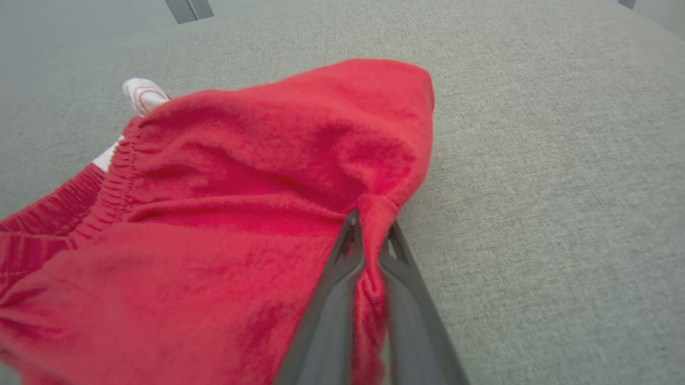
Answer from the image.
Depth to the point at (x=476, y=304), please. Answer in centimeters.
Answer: 10.5 centimeters
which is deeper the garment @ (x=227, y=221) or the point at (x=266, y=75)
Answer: The point at (x=266, y=75)
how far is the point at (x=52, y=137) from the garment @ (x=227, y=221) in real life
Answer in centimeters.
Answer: 18.4 centimeters
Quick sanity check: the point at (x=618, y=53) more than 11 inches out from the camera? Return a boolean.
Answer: False
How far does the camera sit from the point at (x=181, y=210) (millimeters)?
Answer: 127 millimeters
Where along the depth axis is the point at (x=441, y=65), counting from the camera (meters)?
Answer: 0.198 meters
